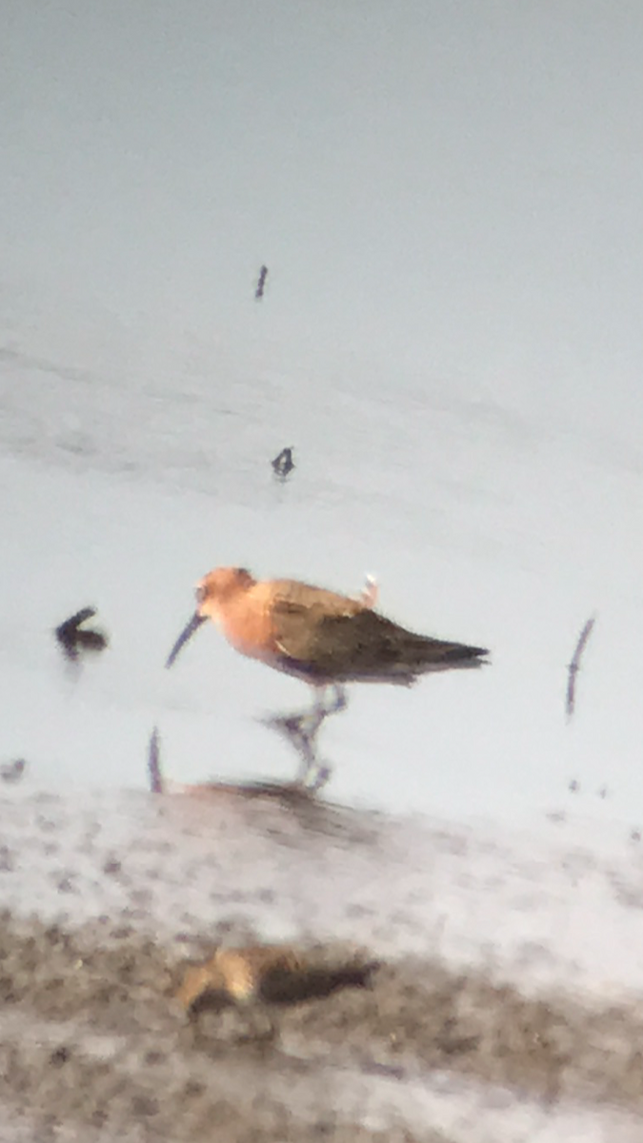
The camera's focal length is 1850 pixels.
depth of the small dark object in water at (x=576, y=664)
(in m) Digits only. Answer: 1.097
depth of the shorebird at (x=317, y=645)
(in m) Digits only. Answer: 1.098
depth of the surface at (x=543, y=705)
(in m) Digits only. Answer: 1.090
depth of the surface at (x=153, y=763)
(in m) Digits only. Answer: 1.083
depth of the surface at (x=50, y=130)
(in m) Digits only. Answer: 1.150
